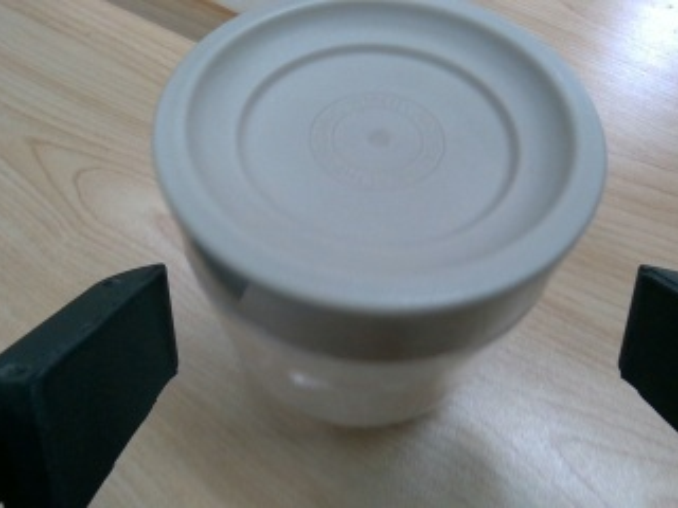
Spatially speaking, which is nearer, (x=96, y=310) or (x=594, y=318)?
(x=96, y=310)

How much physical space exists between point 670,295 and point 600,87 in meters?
0.18

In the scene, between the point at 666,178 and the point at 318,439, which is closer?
the point at 318,439

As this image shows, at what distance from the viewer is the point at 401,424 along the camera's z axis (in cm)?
13.7

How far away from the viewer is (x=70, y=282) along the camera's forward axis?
0.16 m

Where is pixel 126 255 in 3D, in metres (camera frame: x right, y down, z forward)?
(-0.076, 0.000, 0.168)

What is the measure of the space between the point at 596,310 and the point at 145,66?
8.71 inches

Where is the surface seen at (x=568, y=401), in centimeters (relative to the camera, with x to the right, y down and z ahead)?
(7.1, 4.6, 14.0)

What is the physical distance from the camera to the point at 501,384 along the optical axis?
0.469 ft

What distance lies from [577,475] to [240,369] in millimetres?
104

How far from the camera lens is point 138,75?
218mm

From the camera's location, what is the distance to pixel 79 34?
0.23 m

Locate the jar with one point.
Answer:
(380,200)

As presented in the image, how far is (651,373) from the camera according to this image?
0.08 meters

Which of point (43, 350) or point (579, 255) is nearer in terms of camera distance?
point (43, 350)

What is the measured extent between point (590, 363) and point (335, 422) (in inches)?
3.32

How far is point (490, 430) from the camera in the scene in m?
0.14

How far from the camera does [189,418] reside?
0.454 ft
